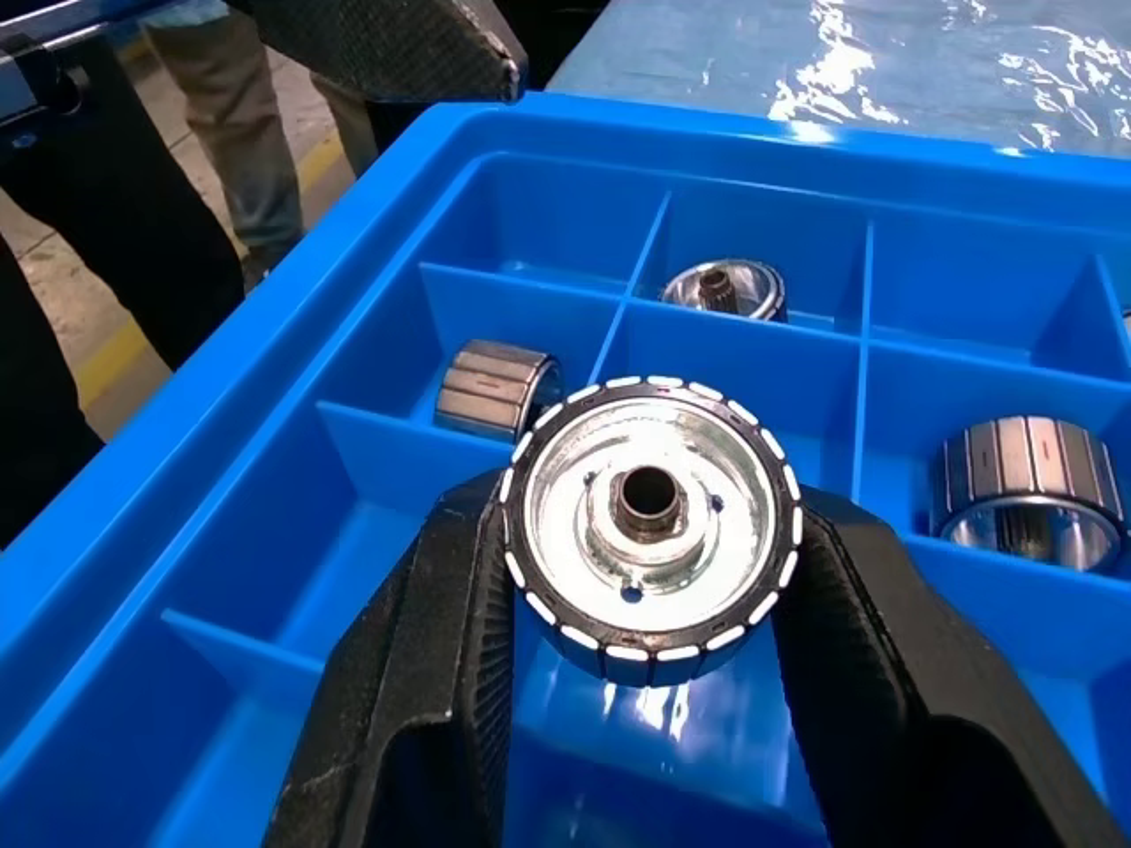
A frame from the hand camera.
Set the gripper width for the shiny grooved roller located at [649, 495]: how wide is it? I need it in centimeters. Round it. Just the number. 4
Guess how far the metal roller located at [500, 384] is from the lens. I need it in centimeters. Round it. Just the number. 15
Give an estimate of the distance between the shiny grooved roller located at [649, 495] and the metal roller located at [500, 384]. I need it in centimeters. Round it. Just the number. 7
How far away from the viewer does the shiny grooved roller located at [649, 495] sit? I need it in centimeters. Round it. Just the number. 8
